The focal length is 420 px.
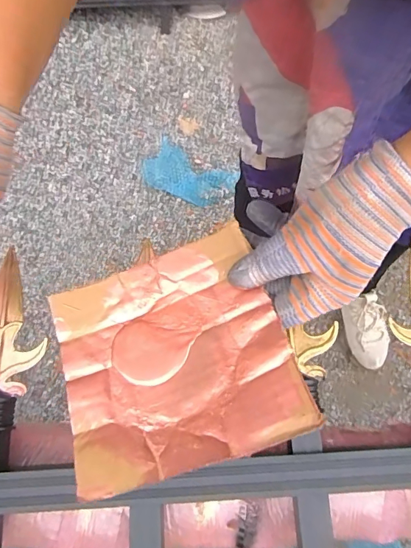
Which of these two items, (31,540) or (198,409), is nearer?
(198,409)

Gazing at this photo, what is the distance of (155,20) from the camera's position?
1347 millimetres

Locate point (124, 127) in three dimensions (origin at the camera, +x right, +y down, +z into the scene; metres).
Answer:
(-0.235, -0.423, 1.223)

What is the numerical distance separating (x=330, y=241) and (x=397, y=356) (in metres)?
0.888

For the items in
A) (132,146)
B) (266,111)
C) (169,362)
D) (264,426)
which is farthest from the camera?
(132,146)

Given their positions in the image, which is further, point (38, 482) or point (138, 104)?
point (138, 104)

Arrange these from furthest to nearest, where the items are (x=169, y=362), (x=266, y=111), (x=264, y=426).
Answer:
(x=266, y=111) > (x=169, y=362) > (x=264, y=426)

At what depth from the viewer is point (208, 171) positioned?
3.869 feet

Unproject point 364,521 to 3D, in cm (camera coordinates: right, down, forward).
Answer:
(14.0, 21.9, 37.4)

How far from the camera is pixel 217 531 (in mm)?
369

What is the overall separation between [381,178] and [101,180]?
40.92 inches

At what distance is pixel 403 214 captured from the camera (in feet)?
0.805

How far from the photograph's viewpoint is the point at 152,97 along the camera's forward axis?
125.7 cm

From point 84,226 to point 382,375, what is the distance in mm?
848

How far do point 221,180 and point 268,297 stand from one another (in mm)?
917

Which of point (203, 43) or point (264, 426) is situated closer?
point (264, 426)

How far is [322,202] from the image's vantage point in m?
0.255

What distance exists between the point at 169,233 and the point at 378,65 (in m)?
0.851

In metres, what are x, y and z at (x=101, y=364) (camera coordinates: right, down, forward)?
(-0.075, 0.065, 0.302)

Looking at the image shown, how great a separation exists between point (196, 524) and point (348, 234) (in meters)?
0.284

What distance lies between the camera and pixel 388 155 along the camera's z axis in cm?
24.0

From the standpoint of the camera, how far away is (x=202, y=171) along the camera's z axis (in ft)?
3.869

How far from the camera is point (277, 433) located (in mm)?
246
